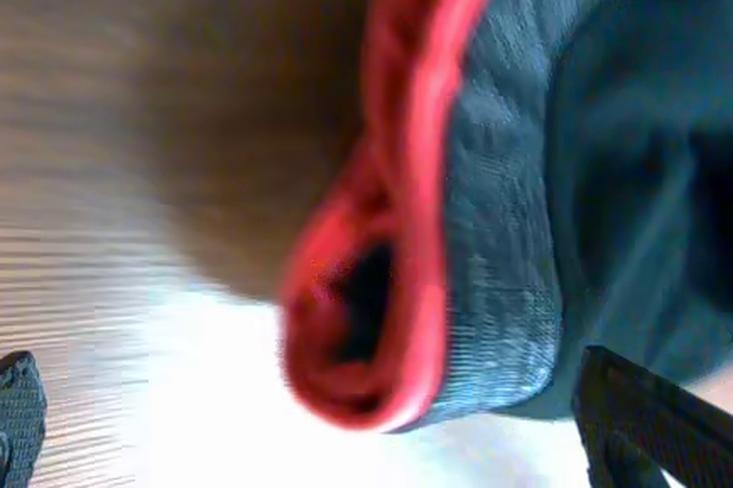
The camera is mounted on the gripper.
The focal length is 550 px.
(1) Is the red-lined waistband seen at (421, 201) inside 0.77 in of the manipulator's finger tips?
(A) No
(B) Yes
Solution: (A)
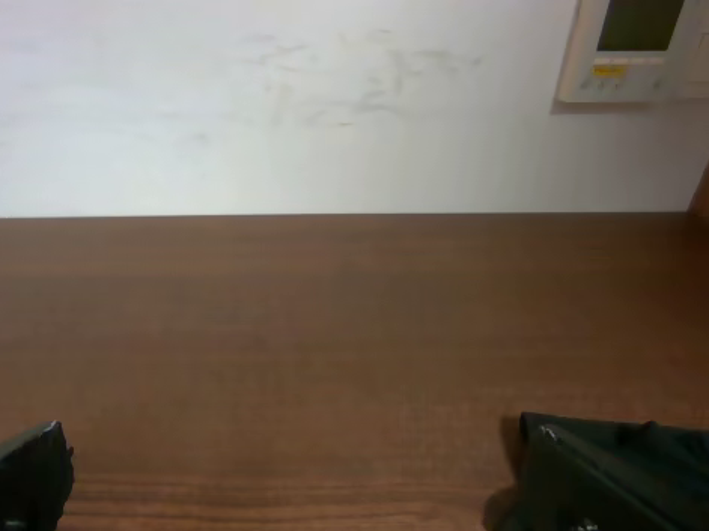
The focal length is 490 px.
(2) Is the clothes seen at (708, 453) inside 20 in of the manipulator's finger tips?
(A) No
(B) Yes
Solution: (B)
